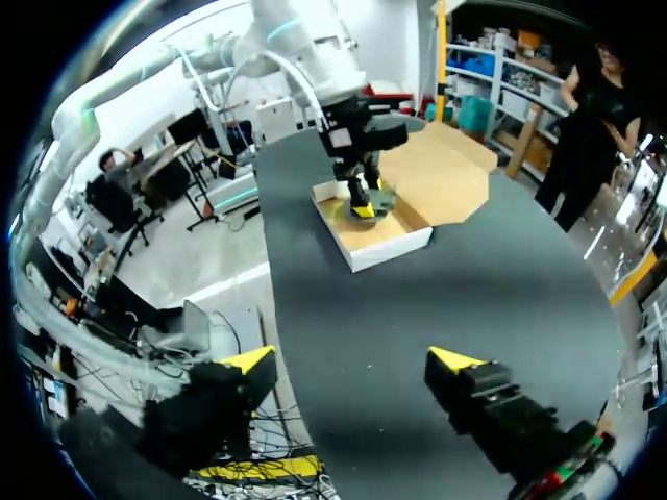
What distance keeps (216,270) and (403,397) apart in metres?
1.521

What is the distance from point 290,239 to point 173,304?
147.4cm

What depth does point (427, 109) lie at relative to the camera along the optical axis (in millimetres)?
2266

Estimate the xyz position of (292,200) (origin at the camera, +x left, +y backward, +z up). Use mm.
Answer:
(127, -471, 152)

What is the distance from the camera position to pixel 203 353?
2.940 feet

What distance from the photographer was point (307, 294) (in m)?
0.329

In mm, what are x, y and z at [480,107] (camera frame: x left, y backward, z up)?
(-1608, -1743, 1933)

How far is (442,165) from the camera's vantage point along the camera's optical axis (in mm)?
337

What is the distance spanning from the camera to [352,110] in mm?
221

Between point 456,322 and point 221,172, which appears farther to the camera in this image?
point 221,172

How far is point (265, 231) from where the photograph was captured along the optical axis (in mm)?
421

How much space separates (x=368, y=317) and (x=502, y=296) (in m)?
0.228

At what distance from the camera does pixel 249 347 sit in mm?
934

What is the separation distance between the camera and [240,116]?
215.7 centimetres

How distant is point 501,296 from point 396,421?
25.2 cm

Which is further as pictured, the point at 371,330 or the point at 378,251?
the point at 378,251

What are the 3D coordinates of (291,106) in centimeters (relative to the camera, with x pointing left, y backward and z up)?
(72.8, -217.0, 205.2)

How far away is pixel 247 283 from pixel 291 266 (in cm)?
105.1

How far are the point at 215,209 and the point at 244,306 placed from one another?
1.024m

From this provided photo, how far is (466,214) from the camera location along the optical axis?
0.291 m

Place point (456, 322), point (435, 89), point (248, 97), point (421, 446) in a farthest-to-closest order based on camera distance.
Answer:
point (435, 89)
point (248, 97)
point (456, 322)
point (421, 446)

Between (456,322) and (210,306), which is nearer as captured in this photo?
(456,322)

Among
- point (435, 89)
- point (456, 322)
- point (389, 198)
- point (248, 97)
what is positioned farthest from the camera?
point (435, 89)
